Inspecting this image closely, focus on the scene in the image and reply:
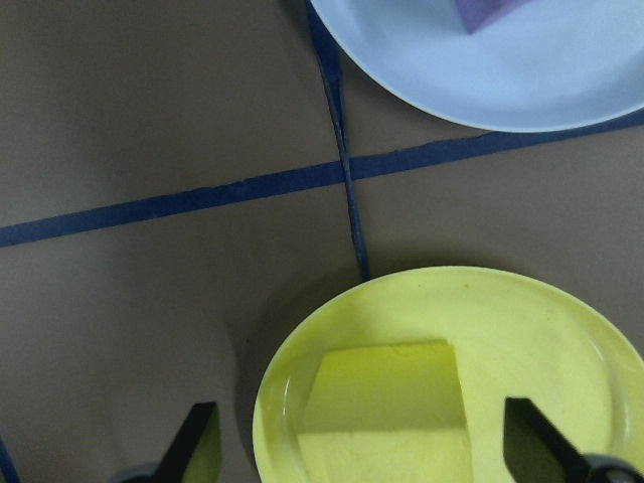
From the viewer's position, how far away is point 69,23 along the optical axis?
21.1 centimetres

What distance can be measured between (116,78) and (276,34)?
7.8 cm

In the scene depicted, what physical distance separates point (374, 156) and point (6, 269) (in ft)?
0.680

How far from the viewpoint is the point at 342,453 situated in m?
0.183

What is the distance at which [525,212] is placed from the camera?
0.207 meters

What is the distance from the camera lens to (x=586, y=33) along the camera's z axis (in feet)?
0.603

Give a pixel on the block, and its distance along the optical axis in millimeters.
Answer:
(387, 408), 190 millimeters

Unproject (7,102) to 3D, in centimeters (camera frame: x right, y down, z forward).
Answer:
(-15.5, -6.8, 22.5)

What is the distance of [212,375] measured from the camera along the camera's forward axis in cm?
25.1

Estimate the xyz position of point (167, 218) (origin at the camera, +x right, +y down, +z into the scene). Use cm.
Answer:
(-7.9, -1.1, 23.1)

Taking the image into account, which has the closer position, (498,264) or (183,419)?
(498,264)

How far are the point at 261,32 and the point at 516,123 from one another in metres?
0.114

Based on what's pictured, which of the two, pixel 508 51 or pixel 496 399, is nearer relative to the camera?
pixel 508 51

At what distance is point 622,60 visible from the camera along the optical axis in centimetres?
18.3

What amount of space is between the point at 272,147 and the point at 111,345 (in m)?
0.144

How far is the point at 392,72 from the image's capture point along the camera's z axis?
0.613 ft

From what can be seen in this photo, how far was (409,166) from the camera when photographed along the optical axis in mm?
208

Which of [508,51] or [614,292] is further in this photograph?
[614,292]
